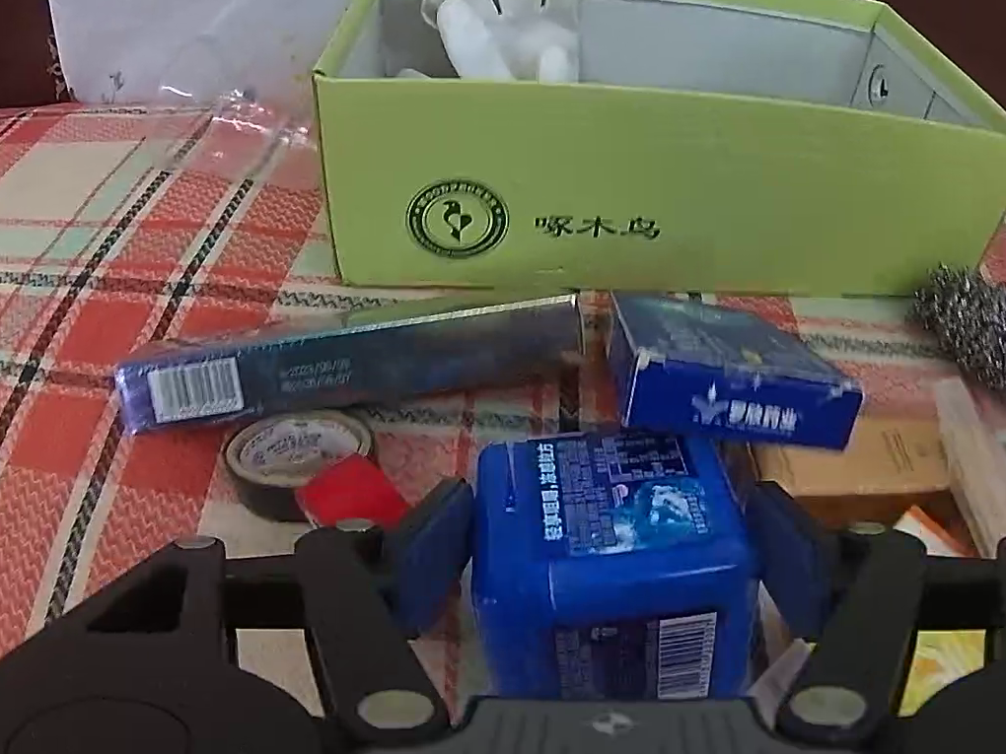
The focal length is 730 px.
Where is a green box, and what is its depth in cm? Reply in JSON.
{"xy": [671, 183], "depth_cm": 25.3}
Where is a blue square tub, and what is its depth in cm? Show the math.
Pixel: (611, 578)
Endpoints: (470, 565), (755, 565)
Size in the image = 755 - 470 = 285 px
Physical size ≈ 5.1 cm
Distance = focal length * physical size / size in the image = 730 * 5.1 / 285 = 13.1 cm
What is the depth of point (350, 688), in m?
0.062
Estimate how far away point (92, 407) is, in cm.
20.6
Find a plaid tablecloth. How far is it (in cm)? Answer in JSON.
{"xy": [30, 282], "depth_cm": 23.8}
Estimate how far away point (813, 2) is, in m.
0.363
